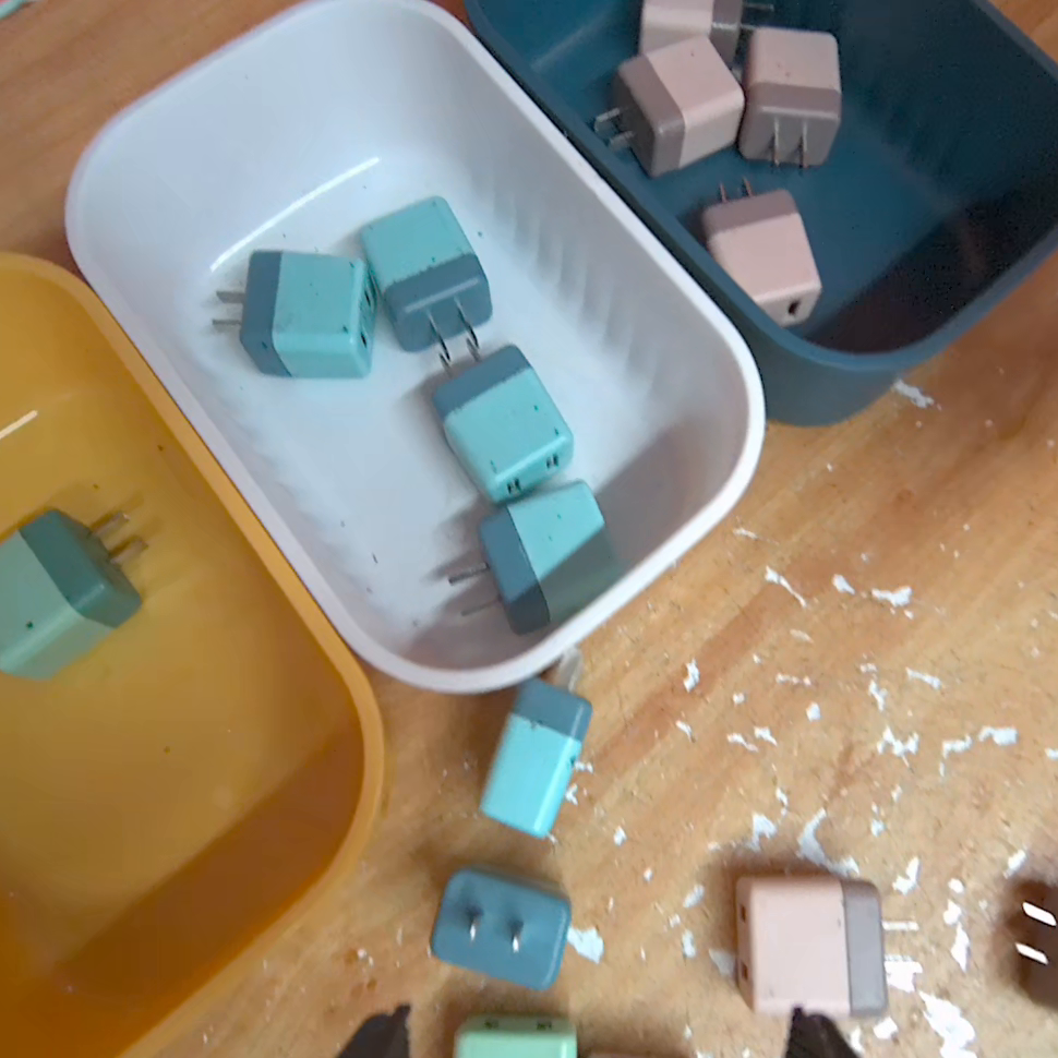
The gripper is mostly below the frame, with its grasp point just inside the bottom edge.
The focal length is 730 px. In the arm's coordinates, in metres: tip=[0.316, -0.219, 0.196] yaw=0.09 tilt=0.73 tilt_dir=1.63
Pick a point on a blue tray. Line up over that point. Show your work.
Blue tray: at (950, 193)
Going straight down, the gripper lands at: (576, 930)
Offset right in the picture ≈ 0.174 m
Offset up in the picture ≈ 0.298 m
Picture right, in the arm's axes = (cos(yaw), sin(yaw)) = (cos(0.09), sin(0.09)) = (0.996, 0.090)
Picture up, in the arm's axes = (-sin(yaw), cos(yaw)) = (-0.090, 0.996)
Move = offset right × picture right + offset up × picture up = 0.174 × (0.996, 0.090) + 0.298 × (-0.090, 0.996) = (0.146, 0.312) m
New position = tip + move = (0.316, -0.219) + (0.146, 0.312) = (0.462, 0.093) m
Distance to move = √(0.146² + 0.312²) = 0.344 m
Already lined up (within 0.02 m)? 0.344 ≥ 0.02, so no
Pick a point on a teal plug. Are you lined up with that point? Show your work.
Teal plug: at (41, 597)
Going straight down, the gripper lands at: (576, 930)
Offset right in the picture ≈ -0.189 m
Offset up in the picture ≈ 0.104 m
Picture right, in the arm's axes = (cos(yaw), sin(yaw)) = (cos(0.09), sin(0.09)) = (0.996, 0.090)
Picture up, in the arm's axes = (-sin(yaw), cos(yaw)) = (-0.090, 0.996)
Move = offset right × picture right + offset up × picture up = -0.189 × (0.996, 0.090) + 0.104 × (-0.090, 0.996) = (-0.198, 0.087) m
New position = tip + move = (0.316, -0.219) + (-0.198, 0.087) = (0.118, -0.132) m
Distance to move = √((-0.198)² + 0.087²) = 0.216 m
Lined up (within 0.02 m)? 0.216 ≥ 0.02, so no
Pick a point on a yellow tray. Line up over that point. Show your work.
Yellow tray: at (26, 861)
Going straight down, the gripper lands at: (576, 930)
Offset right in the picture ≈ -0.199 m
Offset up in the picture ≈ 0.019 m
Picture right, in the arm's axes = (cos(yaw), sin(yaw)) = (cos(0.09), sin(0.09)) = (0.996, 0.090)
Picture up, in the arm's axes = (-sin(yaw), cos(yaw)) = (-0.090, 0.996)
Move = offset right × picture right + offset up × picture up = -0.199 × (0.996, 0.090) + 0.019 × (-0.090, 0.996) = (-0.200, 0.001) m
New position = tip + move = (0.316, -0.219) + (-0.200, 0.001) = (0.116, -0.218) m
Distance to move = √((-0.200)² + 0.001²) = 0.200 m
Already lined up (within 0.02 m)? 0.200 ≥ 0.02, so no
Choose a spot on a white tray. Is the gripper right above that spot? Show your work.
White tray: at (353, 111)
Going straight down, the gripper lands at: (576, 930)
Offset right in the picture ≈ -0.095 m
Offset up in the picture ≈ 0.307 m
Picture right, in the arm's axes = (cos(yaw), sin(yaw)) = (cos(0.09), sin(0.09)) = (0.996, 0.090)
Picture up, in the arm's axes = (-sin(yaw), cos(yaw)) = (-0.090, 0.996)
Move = offset right × picture right + offset up × picture up = -0.095 × (0.996, 0.090) + 0.307 × (-0.090, 0.996) = (-0.122, 0.297) m
New position = tip + move = (0.316, -0.219) + (-0.122, 0.297) = (0.194, 0.078) m
Distance to move = √((-0.122)² + 0.297²) = 0.321 m
Lined up (within 0.02 m)? 0.321 ≥ 0.02, so no
